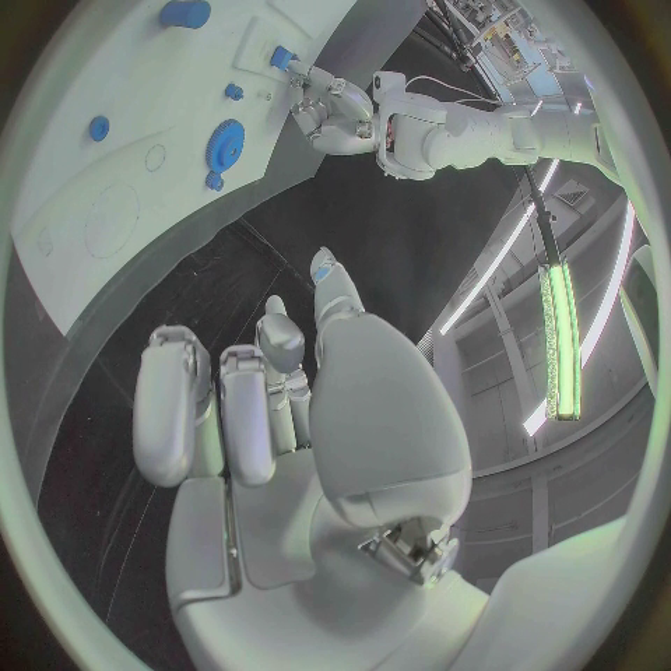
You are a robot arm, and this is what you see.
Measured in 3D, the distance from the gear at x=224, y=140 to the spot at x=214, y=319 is 67.2 centimetres.
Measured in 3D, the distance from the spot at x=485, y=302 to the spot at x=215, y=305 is 404.7 centimetres.
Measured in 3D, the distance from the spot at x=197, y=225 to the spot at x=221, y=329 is 55.2 centimetres.
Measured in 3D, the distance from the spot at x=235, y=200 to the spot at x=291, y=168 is 22.2 centimetres.
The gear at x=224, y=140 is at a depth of 16.4 centimetres.
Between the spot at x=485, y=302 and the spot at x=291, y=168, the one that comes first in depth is the spot at x=291, y=168.
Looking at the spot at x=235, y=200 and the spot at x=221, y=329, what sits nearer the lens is the spot at x=235, y=200.
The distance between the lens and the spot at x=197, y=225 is 24.5 centimetres.
